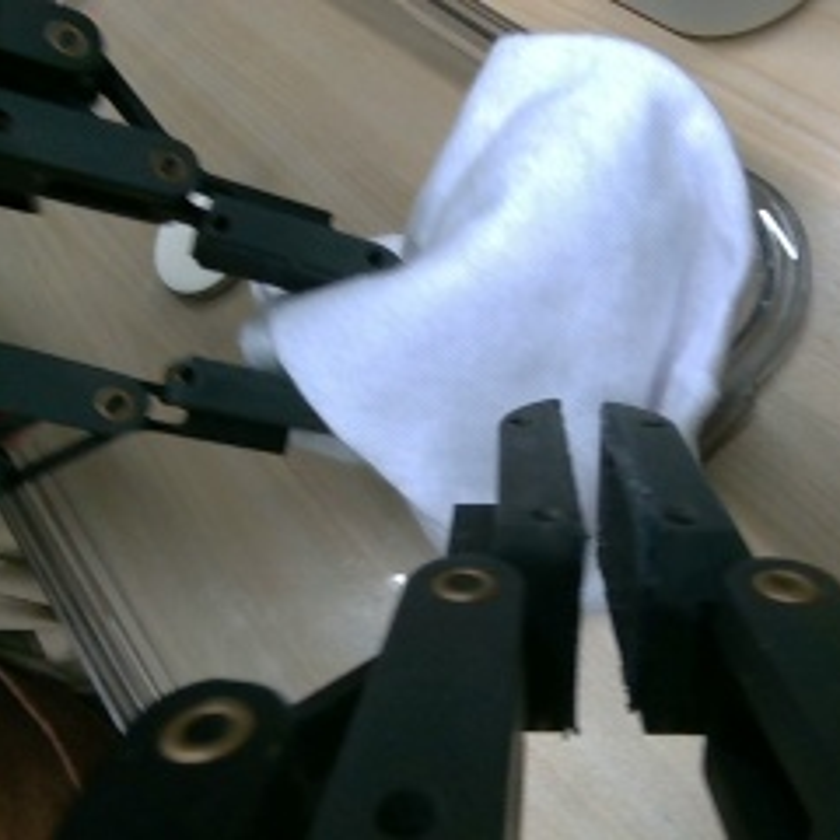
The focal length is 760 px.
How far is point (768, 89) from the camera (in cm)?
17.7
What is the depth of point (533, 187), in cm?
9.8
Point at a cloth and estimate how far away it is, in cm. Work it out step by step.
Location: (561, 288)
Opposite edges: (382, 470), (713, 114)
Apparent size = √((713 - 382)² + (470 - 114)²) = 486 px
True size ≈ 6.8 cm
Distance = focal length · true size / apparent size = 760 · 6.8 / 486 = 10.6 cm
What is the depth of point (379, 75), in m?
0.223
